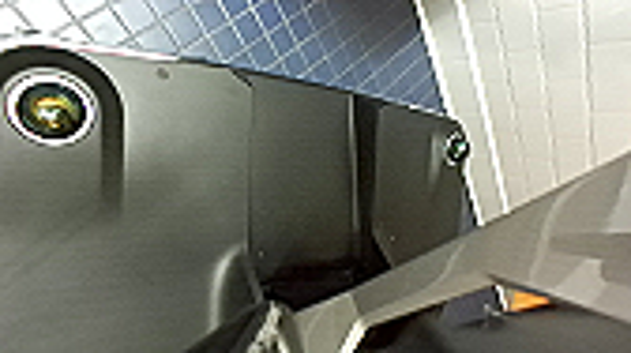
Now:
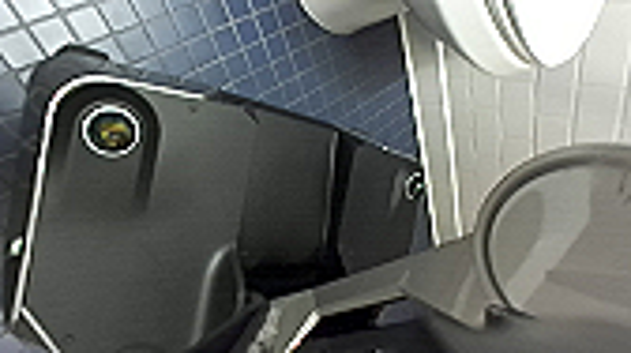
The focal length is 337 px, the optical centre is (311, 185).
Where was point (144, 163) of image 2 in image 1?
[106, 149]
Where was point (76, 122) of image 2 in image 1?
[1, 101]
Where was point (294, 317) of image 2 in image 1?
[333, 333]
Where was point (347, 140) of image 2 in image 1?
[366, 104]
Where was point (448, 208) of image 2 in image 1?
[490, 179]
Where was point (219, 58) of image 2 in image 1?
[205, 34]
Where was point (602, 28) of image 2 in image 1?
out of view
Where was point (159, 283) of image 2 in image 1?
[153, 304]
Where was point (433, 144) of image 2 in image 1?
[464, 109]
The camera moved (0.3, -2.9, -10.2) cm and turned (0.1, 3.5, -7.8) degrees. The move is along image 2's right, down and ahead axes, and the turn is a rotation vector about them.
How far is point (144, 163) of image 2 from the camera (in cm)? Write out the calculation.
Same point in image 1: (106, 149)
Lens distortion: small
Corrected for the turn = (106, 149) rotated by (-0.1, -3.5, 7.8) degrees = (84, 118)
Disparity in x = 84 - 144 = -60 px
Pixels from centre = 84 - 311 = -227 px
Depth = (focal length * move right - pixels from centre * move ahead) / disparity = (337 * 0.3 - (-227) * (-10.2)) / (-60) = (101.1 - 2315.4) / (-60) = -2214.3 / (-60) = 36.9 cm
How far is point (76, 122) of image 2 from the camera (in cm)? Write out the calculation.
Same point in image 1: (1, 101)
Lens distortion: small
Corrected for the turn = (1, 101) rotated by (-0.1, -3.5, 7.8) degrees = (-24, 51)
Disparity in x = -24 - 76 = -100 px
Pixels from centre = -24 - 311 = -335 px
Depth = (focal length * move right - pixels from centre * move ahead) / disparity = (337 * 0.3 - (-335) * (-10.2)) / (-100) = (101.1 - 3417) / (-100) = -3315.9 / (-100) = 33.2 cm
